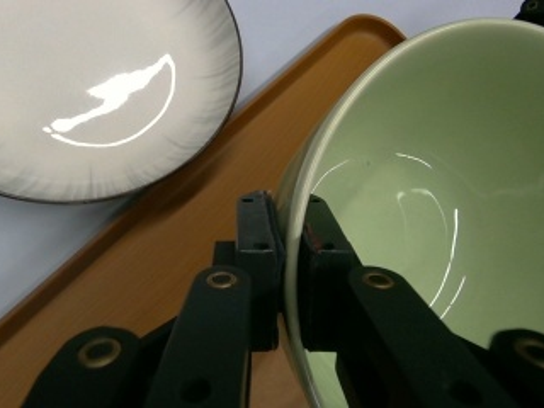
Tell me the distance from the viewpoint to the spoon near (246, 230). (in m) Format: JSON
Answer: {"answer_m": null}
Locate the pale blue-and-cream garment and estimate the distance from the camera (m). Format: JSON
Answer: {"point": null, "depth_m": null}
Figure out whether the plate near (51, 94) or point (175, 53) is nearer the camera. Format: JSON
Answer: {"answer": "plate near (51, 94)"}
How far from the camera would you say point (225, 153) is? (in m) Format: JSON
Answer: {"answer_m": 0.226}
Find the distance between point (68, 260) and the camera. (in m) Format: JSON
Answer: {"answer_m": 0.172}
